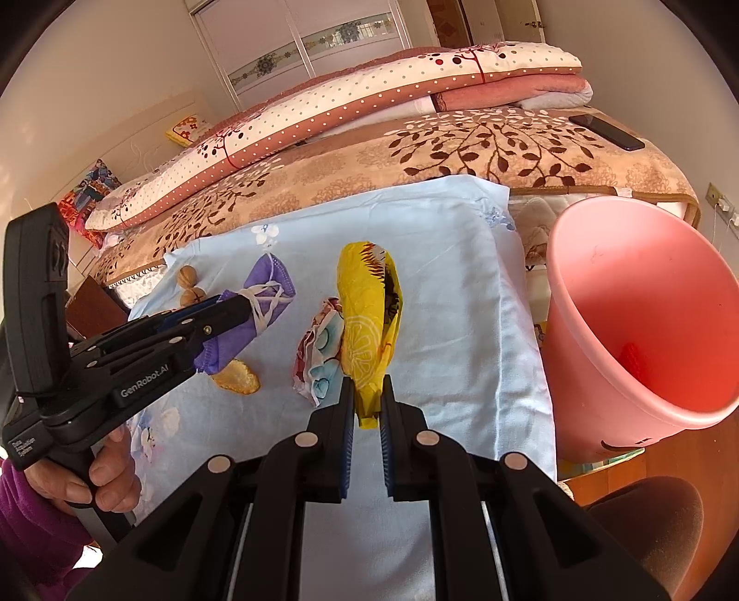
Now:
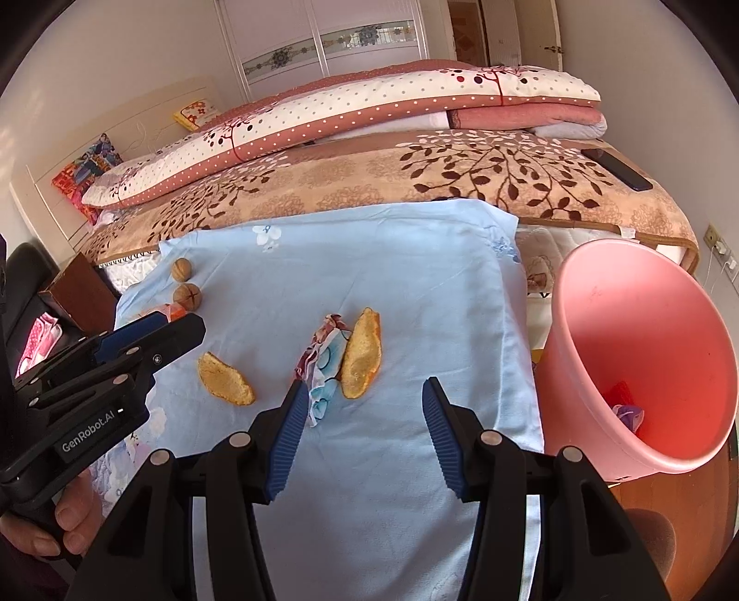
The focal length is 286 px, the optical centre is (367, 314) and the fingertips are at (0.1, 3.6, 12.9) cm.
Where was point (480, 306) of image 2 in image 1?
[475, 274]
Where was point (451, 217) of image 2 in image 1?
[442, 194]
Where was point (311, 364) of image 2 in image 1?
[310, 345]
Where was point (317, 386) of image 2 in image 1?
[316, 365]
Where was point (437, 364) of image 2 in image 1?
[436, 334]
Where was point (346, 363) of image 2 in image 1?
[345, 342]
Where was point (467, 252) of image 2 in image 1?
[460, 225]
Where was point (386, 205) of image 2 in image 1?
[378, 191]
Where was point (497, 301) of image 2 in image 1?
[492, 267]
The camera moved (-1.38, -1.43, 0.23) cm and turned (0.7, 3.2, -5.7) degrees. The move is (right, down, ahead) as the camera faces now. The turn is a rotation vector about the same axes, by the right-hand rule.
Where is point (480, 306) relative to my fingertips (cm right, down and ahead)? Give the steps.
Match in image 1: (475, 274)
Lens distortion: small
With the camera's turn undone = (475, 274) rotated by (-0.7, -3.2, 5.7) degrees = (460, 288)
Shift in x = 460 - 480 = -20 px
Pixels from centre = 460 - 367 = 93 px
Depth = (focal length * move right - pixels from centre * move ahead) / shift = (286 * (-1.38) - 93 * 0.23) / (-20) = (-394.68 - 21.39) / (-20) = -416.07 / (-20) = 20.8 cm
Right of the camera ≈ 8.7 cm
Down from the camera ≈ -0.6 cm
From the fingertips = (right, down, depth) - fingertips = (8.7, -0.6, 20.8) - (0.1, 3.6, 12.9) = (8.6, -4.2, 7.9) cm
Is that point where the fingertips would close? no
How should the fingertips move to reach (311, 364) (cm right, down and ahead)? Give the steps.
Match in image 1: (310, 345)
Lens distortion: small
With the camera's turn undone = (310, 345) rotated by (-0.7, -3.2, 5.7) degrees = (290, 342)
Shift in y = 342 - 364 = -22 px
Pixels from centre = 342 - 314 = 28 px
Depth = (focal length * move down - pixels from centre * move ahead) / shift = (286 * (-1.43) - 28 * 0.23) / (-22) = (-408.98 - 6.44) / (-22) = -415.42 / (-22) = 18.9 cm
Right of the camera ≈ -3.7 cm
Down from the camera ≈ 3.5 cm
From the fingertips = (right, down, depth) - fingertips = (-3.7, 3.5, 18.9) - (0.1, 3.6, 12.9) = (-3.8, -0.1, 6.0) cm
Is that point where the fingertips would close? no
